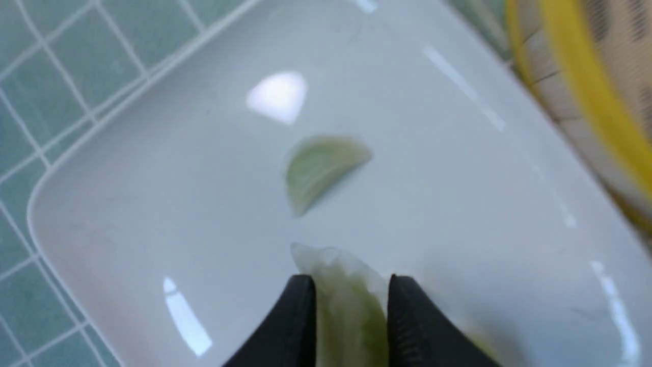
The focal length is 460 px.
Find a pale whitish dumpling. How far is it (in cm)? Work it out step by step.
Position in the image: (329, 154)
Edges: (287, 190), (351, 137)
Span in pixels = sqrt((351 - 287)**2 + (190 - 137)**2) = 83 px
True span ~ 3.9 cm
Distance from the camera = focal length * true span / span in pixels = 460 * 3.9 / 83 = 21.6 cm
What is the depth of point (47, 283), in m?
0.248
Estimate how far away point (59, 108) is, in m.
0.235
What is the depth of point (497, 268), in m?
0.211
